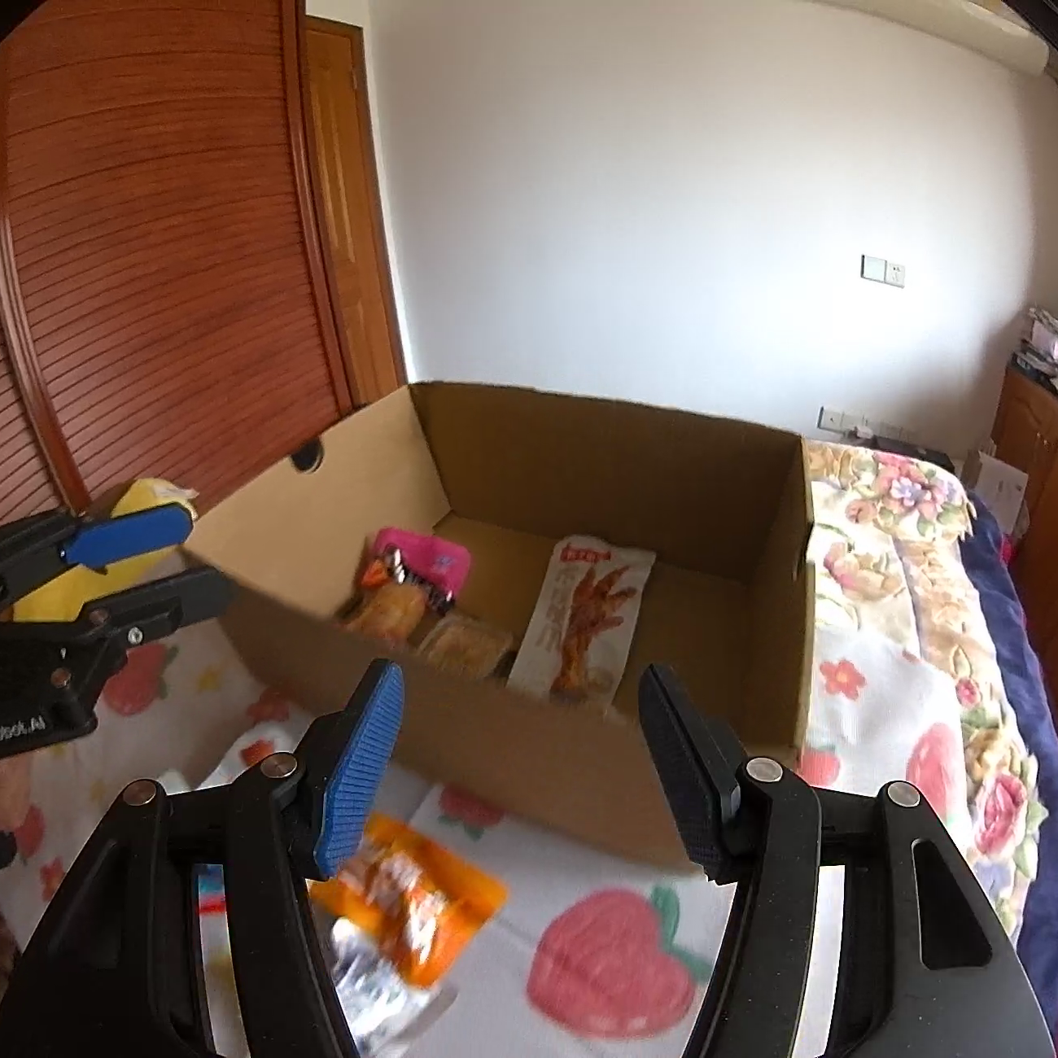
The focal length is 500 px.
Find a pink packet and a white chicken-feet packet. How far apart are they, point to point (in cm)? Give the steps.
Pink packet: pixel (424, 558), depth ~ 34.3 cm
White chicken-feet packet: pixel (587, 619), depth ~ 30.9 cm
Gap across the image ~ 11.4 cm
Depth gap = 34.3 - 30.9 = 3.4 cm
Straight-line distance = sqrt(gap across the image**2 + depth gap**2) = sqrt(11.4**2 + 3.4**2) = 11.9 cm
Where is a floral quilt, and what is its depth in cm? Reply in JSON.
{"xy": [900, 522], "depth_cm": 77.1}
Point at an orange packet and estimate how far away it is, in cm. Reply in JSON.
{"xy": [412, 896], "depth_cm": 17.4}
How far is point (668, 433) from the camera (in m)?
0.31
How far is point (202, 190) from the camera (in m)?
0.62
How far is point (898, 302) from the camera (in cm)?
120.4
